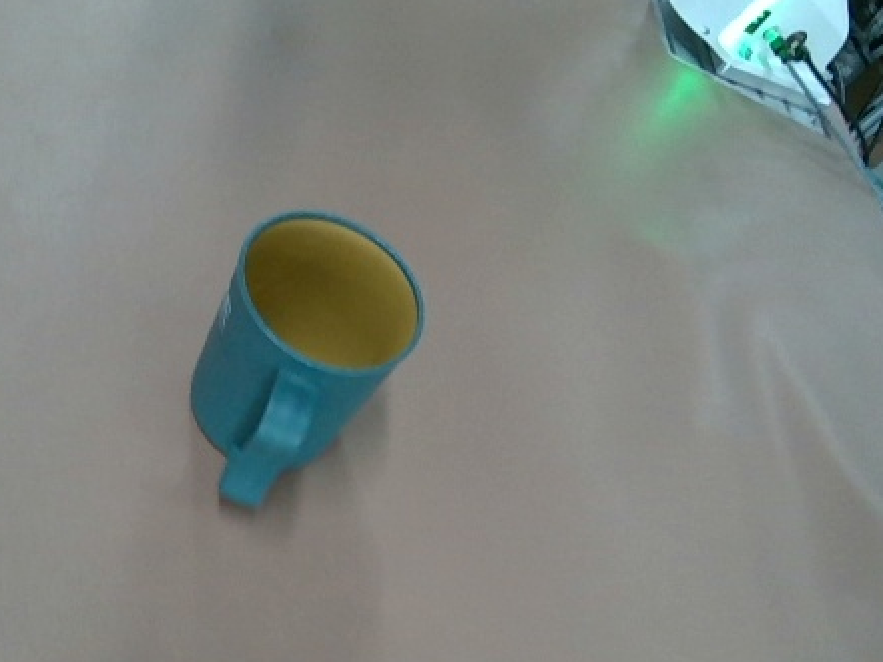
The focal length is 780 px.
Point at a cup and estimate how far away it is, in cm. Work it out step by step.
Pixel: (318, 317)
Opposite edges: (206, 436), (378, 237)
Apparent span = sqrt((378 - 206)^2 + (436 - 237)^2) = 263 px
True span ≈ 11.8 cm
Depth = focal length * true span / apparent span = 780 * 11.8 / 263 = 35.0 cm
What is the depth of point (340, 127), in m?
0.524
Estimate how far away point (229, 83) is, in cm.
50.5
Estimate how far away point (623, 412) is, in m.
0.487
